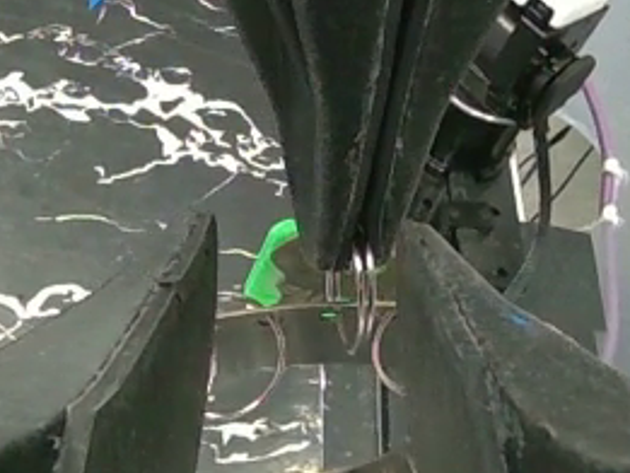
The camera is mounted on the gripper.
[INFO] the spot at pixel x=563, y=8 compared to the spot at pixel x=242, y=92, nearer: The spot at pixel x=563, y=8.
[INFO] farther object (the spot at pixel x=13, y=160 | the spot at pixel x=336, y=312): The spot at pixel x=13, y=160.
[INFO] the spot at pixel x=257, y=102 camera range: 56 cm.
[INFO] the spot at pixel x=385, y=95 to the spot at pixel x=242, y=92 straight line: 43 cm.
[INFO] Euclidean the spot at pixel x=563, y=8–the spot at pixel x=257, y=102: 20 cm.
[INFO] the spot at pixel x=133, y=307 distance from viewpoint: 10 cm.
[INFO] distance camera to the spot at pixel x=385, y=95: 14 cm.
